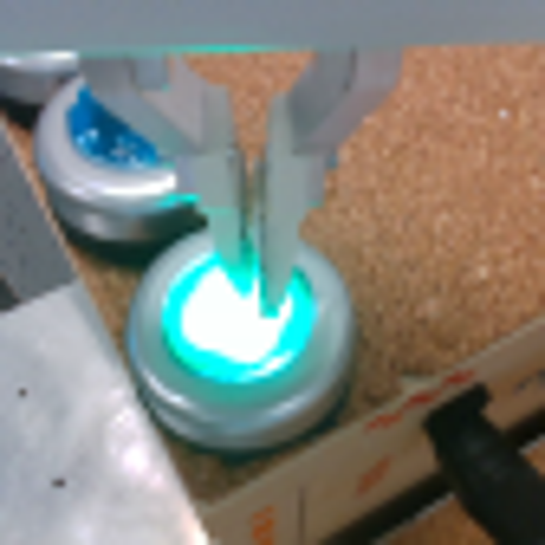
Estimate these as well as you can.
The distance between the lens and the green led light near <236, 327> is 19 cm.
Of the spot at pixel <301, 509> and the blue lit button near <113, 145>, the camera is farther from the spot at pixel <301, 509>.
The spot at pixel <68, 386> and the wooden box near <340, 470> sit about 49 cm from each other.
